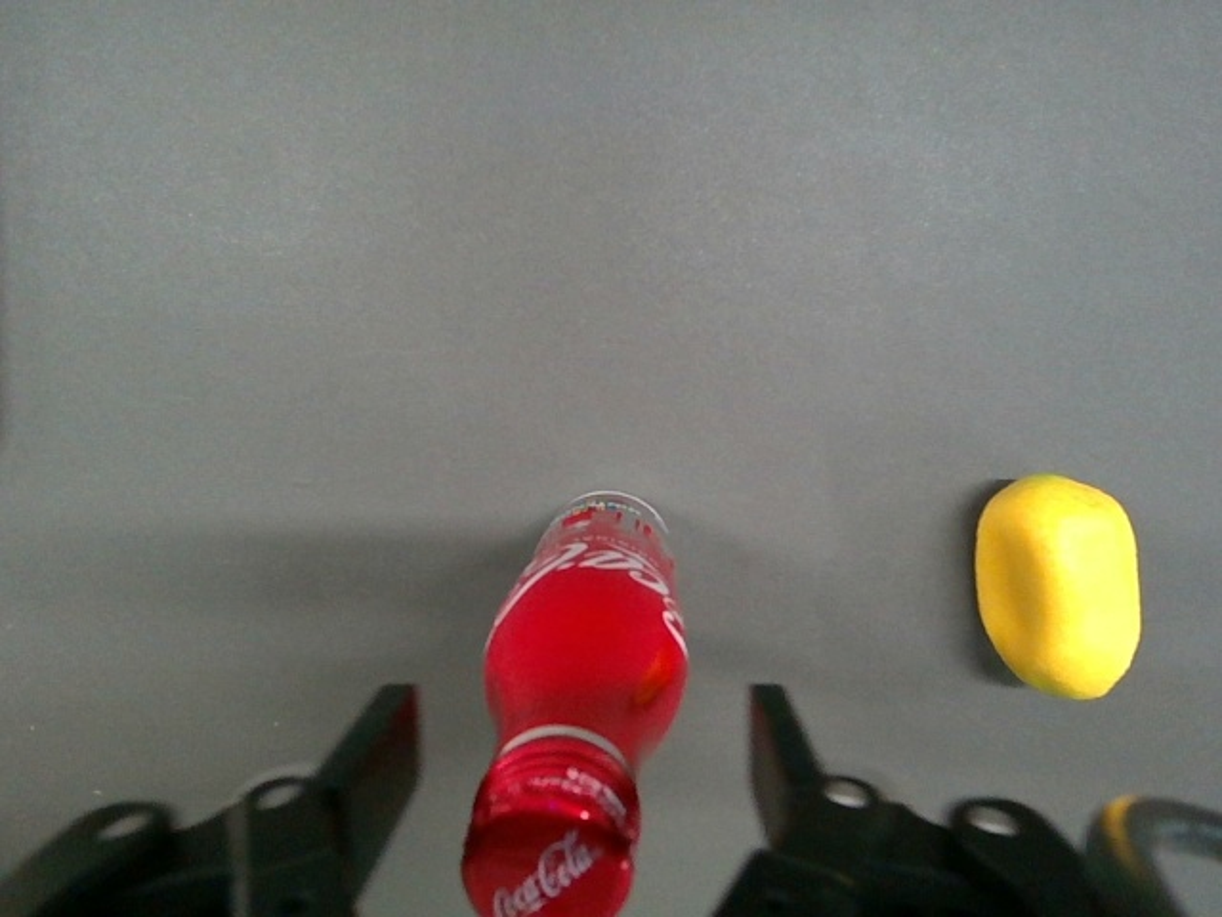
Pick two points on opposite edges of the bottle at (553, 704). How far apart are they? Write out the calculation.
Physical size ≈ 3.8 cm
Opposite edges: (488, 697), (672, 717)
Apparent size = √((672 − 488)² + (717 − 697)²) = 185 px
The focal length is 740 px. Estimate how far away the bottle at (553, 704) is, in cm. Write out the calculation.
Depth = focal length × physical size ÷ apparent size = 740 × 3.8 ÷ 185 = 15.2 cm
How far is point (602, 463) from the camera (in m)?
0.286
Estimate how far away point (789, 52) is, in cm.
26.6
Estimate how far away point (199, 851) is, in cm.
9.9
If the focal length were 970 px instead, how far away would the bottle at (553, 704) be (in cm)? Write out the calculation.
Depth = focal length × physical size ÷ apparent size = 970 × 3.8 ÷ 185 = 19.9 cm
